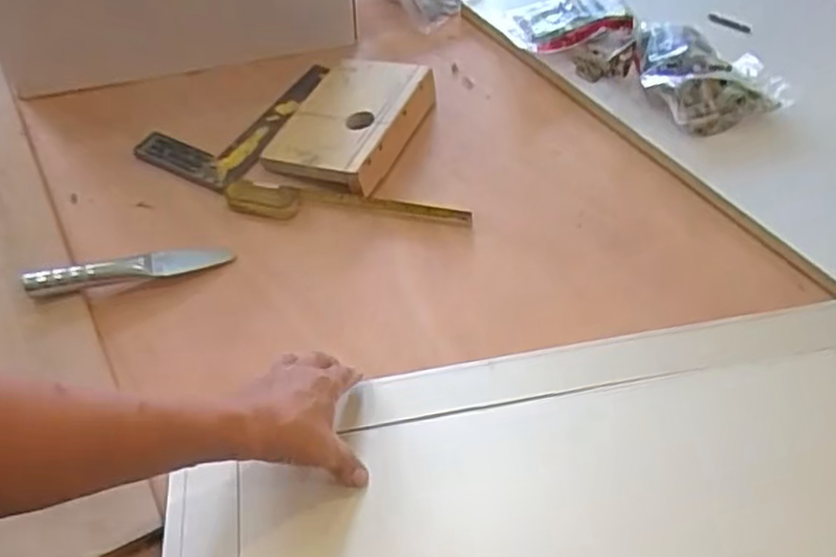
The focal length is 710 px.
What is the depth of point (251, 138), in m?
0.88
